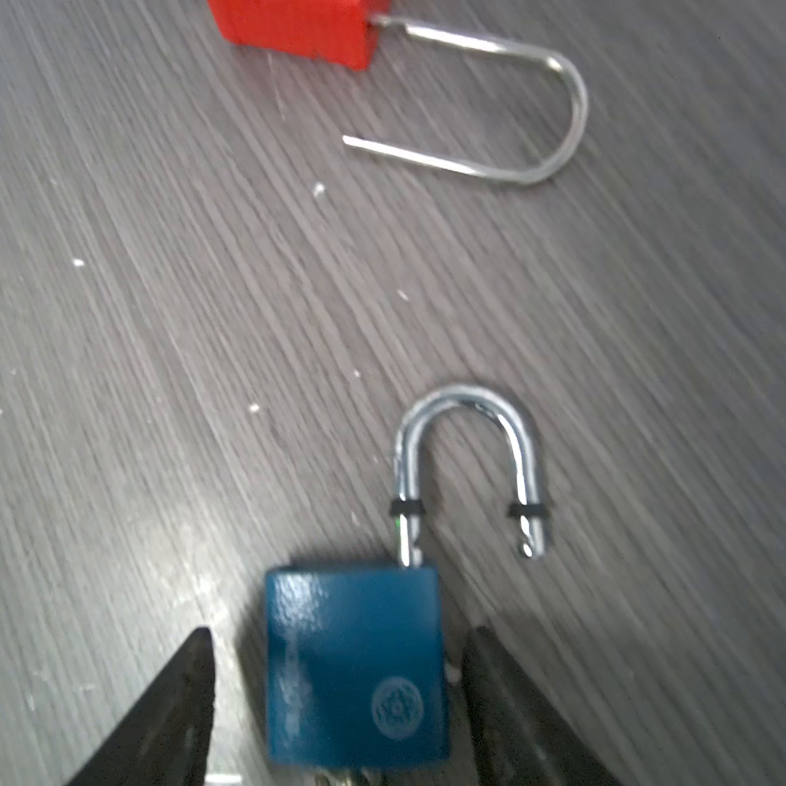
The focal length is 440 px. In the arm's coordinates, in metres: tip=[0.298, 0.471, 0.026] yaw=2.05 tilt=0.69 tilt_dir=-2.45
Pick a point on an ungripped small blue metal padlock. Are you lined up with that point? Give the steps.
Ungripped small blue metal padlock: at (355, 660)
Going straight down, the gripper lands at: (338, 648)
Gap right in the picture ≈ 0.004 m
Gap up in the picture ≈ -0.001 m
Picture right, in the arm's axes = (cos(yaw), sin(yaw)) = (cos(2.05), sin(2.05)) = (-0.461, 0.887)
Picture up, in the arm's axes = (-sin(yaw), cos(yaw)) = (-0.887, -0.461)
Move = gap right × picture right + gap up × picture up = 0.004 × (-0.461, 0.887) + (-0.001) × (-0.887, -0.461) = (-0.001, 0.004) m
Target = tip + move = (0.298, 0.471) + (-0.001, 0.004) = (0.297, 0.475) m
Distance to move = √((-0.001)² + 0.004²) = 0.004 m
Lined up (within 0.02 m)? 0.004 < 0.02, so yes
